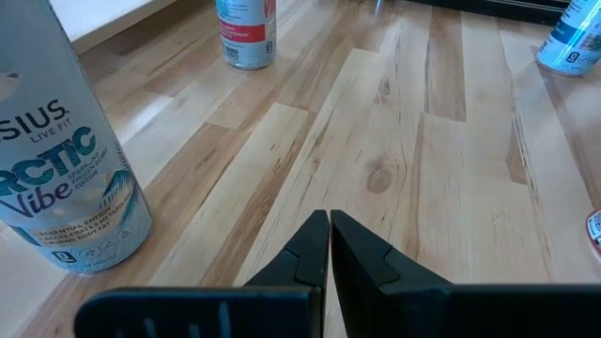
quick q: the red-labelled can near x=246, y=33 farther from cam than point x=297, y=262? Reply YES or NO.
YES
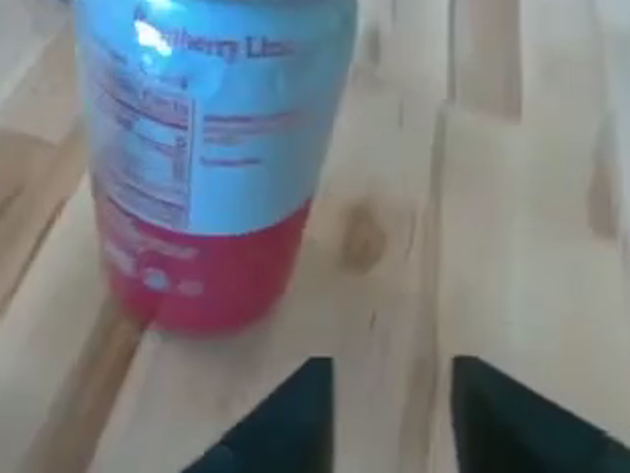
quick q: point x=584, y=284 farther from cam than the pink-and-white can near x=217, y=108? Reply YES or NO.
YES
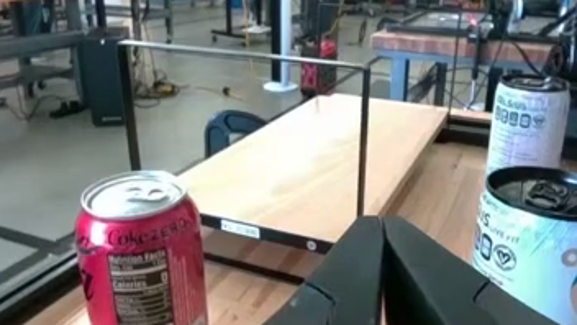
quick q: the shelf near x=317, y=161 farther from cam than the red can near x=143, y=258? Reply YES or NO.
YES
